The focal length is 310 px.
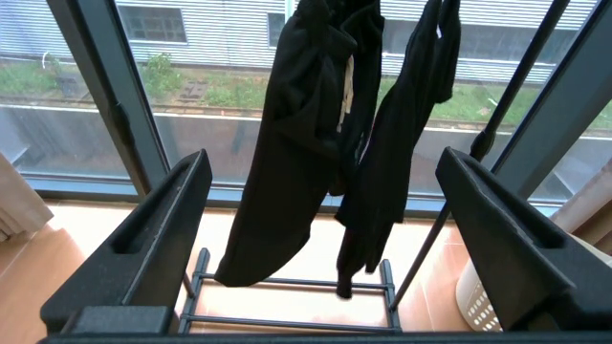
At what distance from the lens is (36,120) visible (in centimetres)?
126.0

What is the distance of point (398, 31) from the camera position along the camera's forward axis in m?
0.845

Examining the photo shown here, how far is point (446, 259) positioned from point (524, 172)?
0.558 metres

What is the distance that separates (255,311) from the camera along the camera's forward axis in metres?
1.170

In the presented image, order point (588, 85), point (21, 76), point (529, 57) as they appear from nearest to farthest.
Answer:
point (529, 57) → point (588, 85) → point (21, 76)

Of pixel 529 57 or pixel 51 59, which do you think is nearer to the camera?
pixel 529 57

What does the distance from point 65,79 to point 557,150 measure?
5.374ft

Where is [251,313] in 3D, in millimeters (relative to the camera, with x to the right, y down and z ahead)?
(-193, 539, 1167)

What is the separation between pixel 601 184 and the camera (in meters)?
0.891

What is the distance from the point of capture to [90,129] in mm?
1303

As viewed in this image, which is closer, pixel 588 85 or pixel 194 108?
pixel 588 85

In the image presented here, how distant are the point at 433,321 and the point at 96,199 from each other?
5.296 ft

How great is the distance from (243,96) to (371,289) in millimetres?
900

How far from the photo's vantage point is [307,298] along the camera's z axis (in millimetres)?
1216

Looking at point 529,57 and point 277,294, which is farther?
point 277,294

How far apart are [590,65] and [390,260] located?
0.938 m

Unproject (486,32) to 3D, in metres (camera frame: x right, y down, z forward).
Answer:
(0.505, -0.382, 0.850)

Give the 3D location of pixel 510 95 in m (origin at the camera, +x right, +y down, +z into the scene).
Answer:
(0.304, -0.112, 0.453)

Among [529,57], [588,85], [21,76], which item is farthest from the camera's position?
[21,76]

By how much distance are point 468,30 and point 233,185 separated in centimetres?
109.4

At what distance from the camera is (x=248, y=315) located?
1.161m

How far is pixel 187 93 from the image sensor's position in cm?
106.5

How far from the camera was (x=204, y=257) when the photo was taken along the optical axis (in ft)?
4.296
